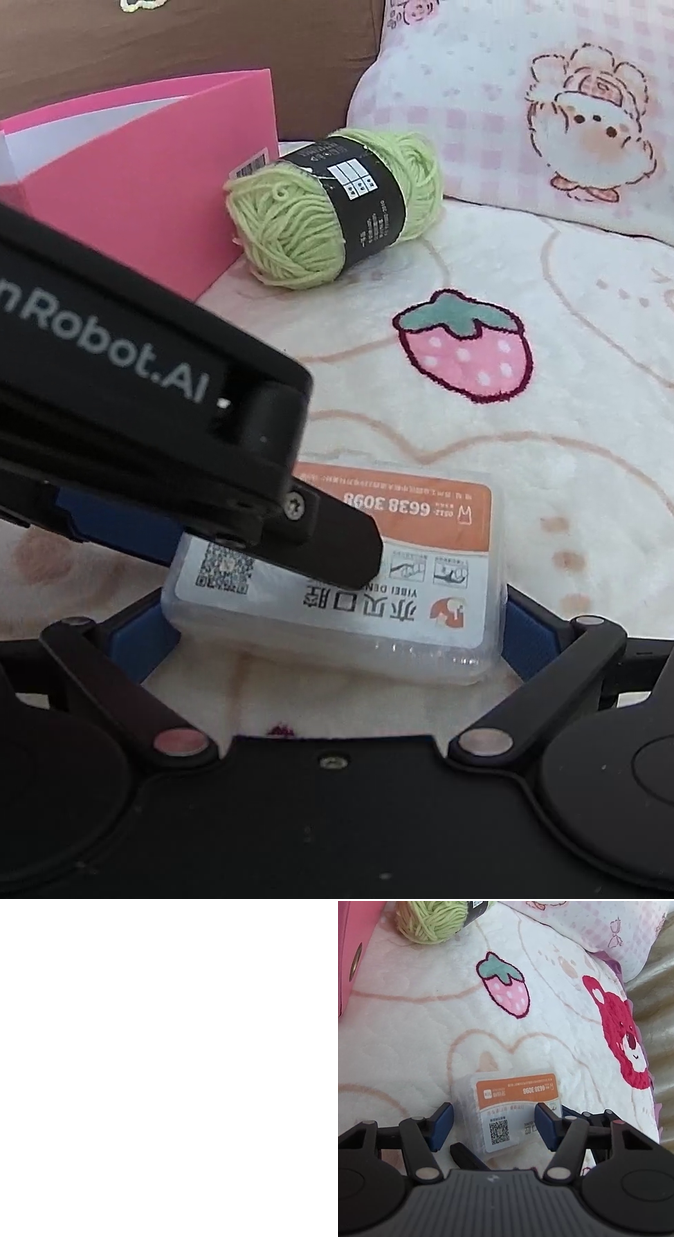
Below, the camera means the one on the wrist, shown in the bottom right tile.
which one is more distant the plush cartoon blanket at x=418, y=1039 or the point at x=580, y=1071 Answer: point at x=580, y=1071
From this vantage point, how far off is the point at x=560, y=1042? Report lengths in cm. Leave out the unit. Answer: 25.5
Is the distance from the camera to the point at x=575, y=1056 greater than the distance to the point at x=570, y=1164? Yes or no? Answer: Yes.
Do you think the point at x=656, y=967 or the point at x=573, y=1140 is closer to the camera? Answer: point at x=573, y=1140
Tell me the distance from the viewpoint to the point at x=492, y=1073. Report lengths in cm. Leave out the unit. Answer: 14.4
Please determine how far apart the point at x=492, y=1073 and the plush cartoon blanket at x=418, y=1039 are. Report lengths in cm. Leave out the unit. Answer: 6.2
